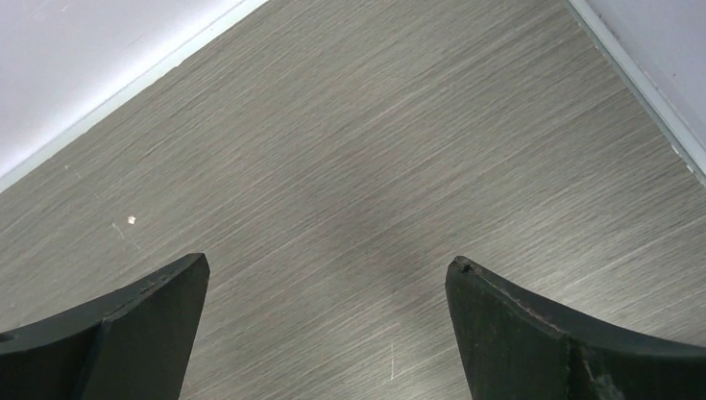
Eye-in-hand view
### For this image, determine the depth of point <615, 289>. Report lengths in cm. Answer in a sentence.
Measured from the camera, point <615, 289> is 28.0 cm away.

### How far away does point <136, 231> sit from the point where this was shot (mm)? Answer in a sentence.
In camera coordinates, point <136, 231> has a depth of 362 mm.

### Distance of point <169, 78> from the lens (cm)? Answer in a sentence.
The estimated depth of point <169, 78> from the camera is 37.6 cm.

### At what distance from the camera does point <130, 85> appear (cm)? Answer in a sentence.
Point <130, 85> has a depth from the camera of 38.4 cm.

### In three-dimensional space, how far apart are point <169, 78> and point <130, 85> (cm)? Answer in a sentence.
Going straight from point <169, 78> to point <130, 85> covers 4.3 cm.

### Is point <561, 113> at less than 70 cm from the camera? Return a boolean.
true

